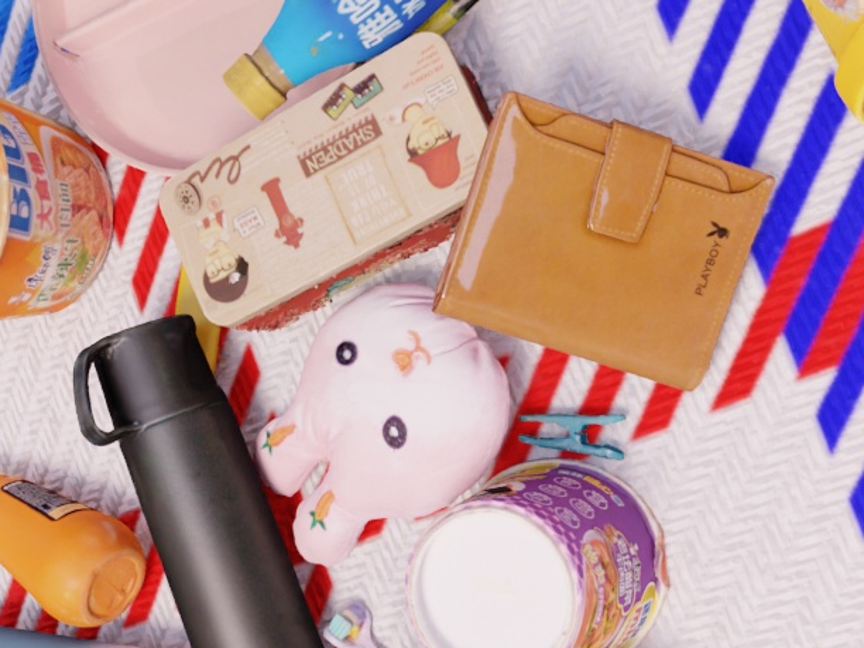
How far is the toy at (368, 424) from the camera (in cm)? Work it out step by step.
Edge pixels: (261, 473), (493, 351)
Real size: about 13.5 cm
Size in pixels = sqrt((493 - 261)^2 + (473 - 351)^2) = 262 px
Focal length: about 1300 px
Distance = focal length * real size / size in pixels = 1300 * 13.5 / 262 = 67.0 cm
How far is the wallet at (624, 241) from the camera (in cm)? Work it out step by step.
Edge pixels: (468, 193), (740, 282)
Real size: about 13.1 cm
Size in pixels = sqrt((740 - 468)^2 + (282 - 193)^2) = 286 px
Distance = focal length * real size / size in pixels = 1300 * 13.1 / 286 = 59.5 cm
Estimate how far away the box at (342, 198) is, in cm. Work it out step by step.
Edge pixels: (185, 272), (483, 104)
Real size: about 17.5 cm
Size in pixels = sqrt((483 - 185)^2 + (272 - 104)^2) = 342 px
Distance = focal length * real size / size in pixels = 1300 * 17.5 / 342 = 66.5 cm
